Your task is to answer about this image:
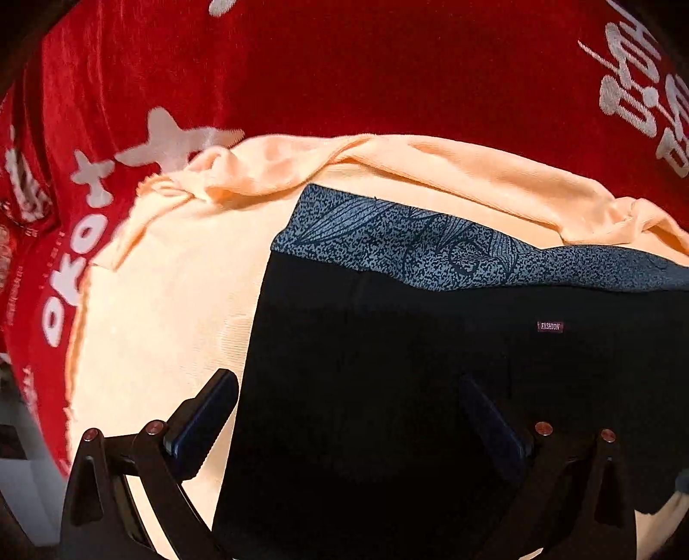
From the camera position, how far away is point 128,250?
19.9 centimetres

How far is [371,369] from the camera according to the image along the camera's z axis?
0.493ft

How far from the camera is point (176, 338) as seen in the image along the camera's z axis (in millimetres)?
164

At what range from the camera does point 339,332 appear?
0.161 m

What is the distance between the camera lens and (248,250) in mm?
181

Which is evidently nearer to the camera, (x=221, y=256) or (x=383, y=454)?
(x=383, y=454)

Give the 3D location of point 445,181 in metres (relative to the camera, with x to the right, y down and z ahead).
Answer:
(0.073, -0.083, 0.175)

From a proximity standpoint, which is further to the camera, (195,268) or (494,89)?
(195,268)

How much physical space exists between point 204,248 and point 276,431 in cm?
14.4

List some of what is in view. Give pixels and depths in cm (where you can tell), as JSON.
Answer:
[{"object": "speckled blue-grey waistband", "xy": [430, 254]}, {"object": "peach cloth", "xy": [163, 310], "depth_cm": 17.3}]

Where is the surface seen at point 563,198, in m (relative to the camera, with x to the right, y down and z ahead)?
(0.179, -0.078, 0.154)

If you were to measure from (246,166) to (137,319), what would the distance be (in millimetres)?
158

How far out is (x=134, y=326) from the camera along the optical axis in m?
0.171

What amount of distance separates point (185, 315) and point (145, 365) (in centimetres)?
5.7

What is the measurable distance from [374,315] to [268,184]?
0.404 feet

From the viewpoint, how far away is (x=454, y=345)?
15.1 cm

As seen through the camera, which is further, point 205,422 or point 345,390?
point 345,390

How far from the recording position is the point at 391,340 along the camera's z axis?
0.514ft
